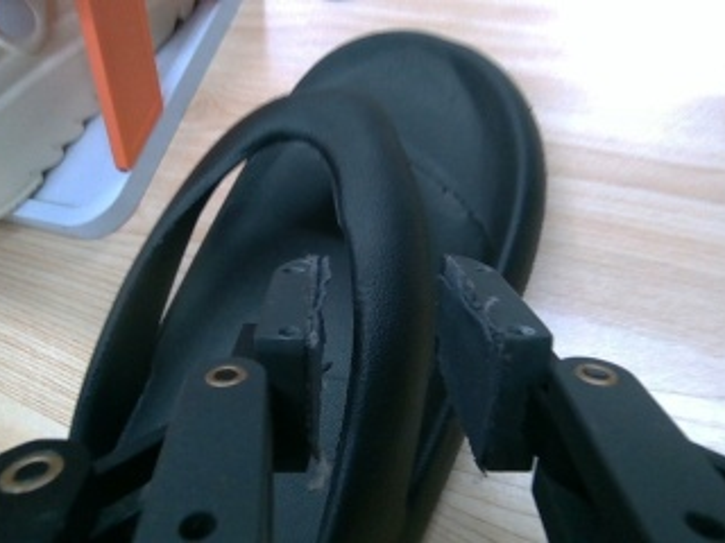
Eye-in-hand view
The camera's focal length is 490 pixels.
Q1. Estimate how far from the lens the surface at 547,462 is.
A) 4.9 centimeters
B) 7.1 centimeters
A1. B

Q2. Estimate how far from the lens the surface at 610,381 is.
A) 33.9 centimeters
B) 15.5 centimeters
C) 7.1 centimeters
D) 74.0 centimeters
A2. C

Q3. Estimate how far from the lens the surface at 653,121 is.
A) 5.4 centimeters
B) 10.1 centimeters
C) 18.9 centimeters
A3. C

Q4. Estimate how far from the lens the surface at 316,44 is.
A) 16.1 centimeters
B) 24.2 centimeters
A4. B

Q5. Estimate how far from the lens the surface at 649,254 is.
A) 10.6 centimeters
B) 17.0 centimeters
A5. B

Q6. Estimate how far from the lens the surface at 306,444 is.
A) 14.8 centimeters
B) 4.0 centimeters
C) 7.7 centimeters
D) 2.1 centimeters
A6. C

